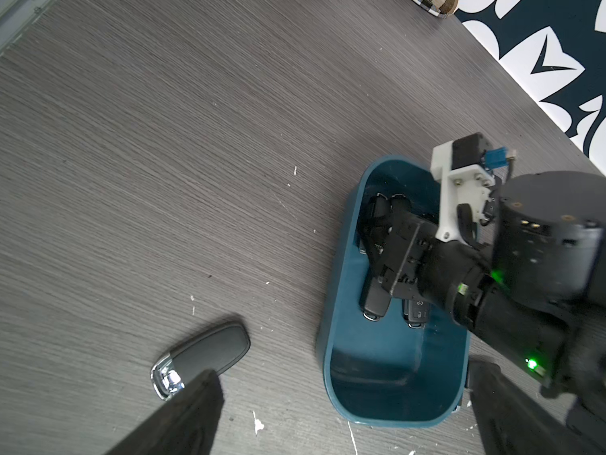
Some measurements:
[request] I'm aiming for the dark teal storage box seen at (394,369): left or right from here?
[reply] right
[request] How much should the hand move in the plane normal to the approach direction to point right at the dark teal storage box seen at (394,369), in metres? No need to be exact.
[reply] right: 0.06, down: 0.19
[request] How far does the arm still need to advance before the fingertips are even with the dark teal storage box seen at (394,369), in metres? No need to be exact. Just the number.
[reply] 0.16
